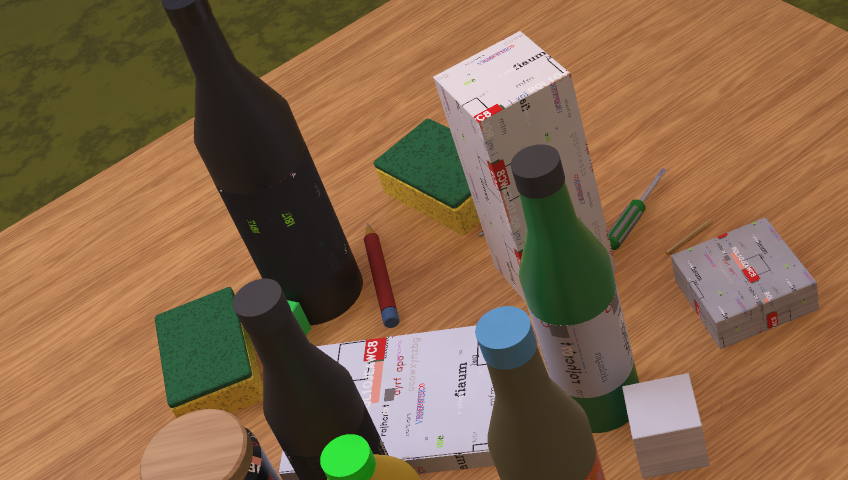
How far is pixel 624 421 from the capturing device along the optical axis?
898mm

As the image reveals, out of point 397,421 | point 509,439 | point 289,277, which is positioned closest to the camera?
point 509,439

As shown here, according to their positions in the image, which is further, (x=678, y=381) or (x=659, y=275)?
(x=659, y=275)

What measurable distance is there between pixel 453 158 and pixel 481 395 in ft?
0.817

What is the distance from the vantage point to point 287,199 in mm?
965

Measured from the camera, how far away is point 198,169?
4.103ft

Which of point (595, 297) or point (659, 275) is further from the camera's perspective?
point (659, 275)

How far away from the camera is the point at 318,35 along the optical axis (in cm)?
251.5

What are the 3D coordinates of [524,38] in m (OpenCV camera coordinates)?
(0.072, -0.144, 0.917)

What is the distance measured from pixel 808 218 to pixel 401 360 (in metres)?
0.334

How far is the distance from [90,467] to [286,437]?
11.06 inches

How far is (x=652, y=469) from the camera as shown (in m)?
0.857

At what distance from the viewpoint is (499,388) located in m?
0.696

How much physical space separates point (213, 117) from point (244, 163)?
0.040 metres

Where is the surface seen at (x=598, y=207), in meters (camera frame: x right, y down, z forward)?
(0.131, -0.024, 0.959)

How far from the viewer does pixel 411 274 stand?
106.6 centimetres

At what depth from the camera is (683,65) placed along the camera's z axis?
3.828 feet

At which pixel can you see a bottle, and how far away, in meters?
(300, 382), 0.774 meters
